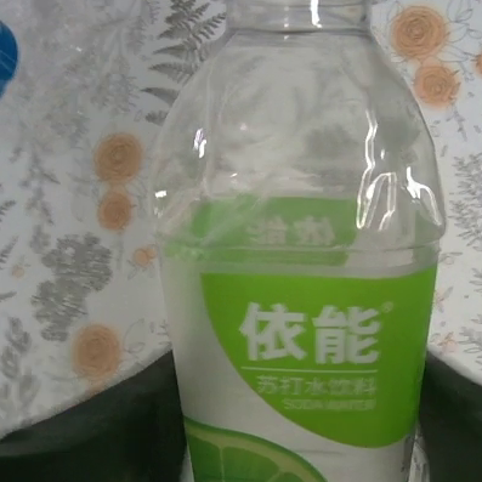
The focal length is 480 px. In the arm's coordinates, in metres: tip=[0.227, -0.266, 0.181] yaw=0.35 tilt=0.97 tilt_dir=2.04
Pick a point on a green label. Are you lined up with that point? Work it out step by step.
Green label: pixel (329, 349)
Going straight down, the gripper lands at: (302, 348)
Gap right in the image ≈ 0.016 m
Gap up in the image ≈ 0.002 m
Image right, in the arm's axes = (cos(yaw), sin(yaw)) = (cos(0.35), sin(0.35)) = (0.939, 0.343)
Image up, in the arm's axes = (-sin(yaw), cos(yaw)) = (-0.343, 0.939)
Move = gap right × image right + gap up × image up = 0.016 × (0.939, 0.343) + 0.002 × (-0.343, 0.939) = (0.014, 0.007) m
Target = tip + move = (0.227, -0.266) + (0.014, 0.007) = (0.241, -0.259) m
Length of the move = √(0.014² + 0.007²) = 0.016 m
Lined up (within 0.02 m)? 0.016 < 0.02, so yes
